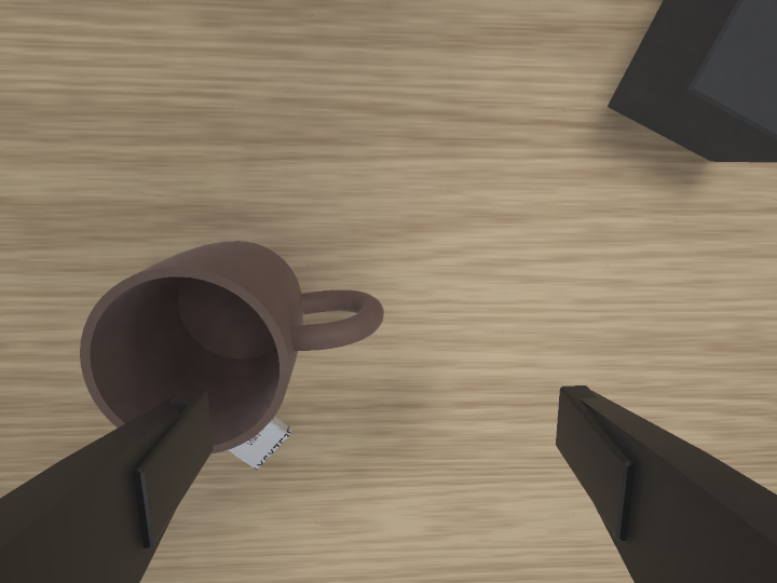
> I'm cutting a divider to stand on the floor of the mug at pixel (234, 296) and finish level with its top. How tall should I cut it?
around 3 inches
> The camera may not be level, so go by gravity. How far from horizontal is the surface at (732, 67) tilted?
around 0°
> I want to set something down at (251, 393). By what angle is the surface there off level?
around 88°
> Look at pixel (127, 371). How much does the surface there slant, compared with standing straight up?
around 1°
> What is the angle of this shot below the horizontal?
around 74°
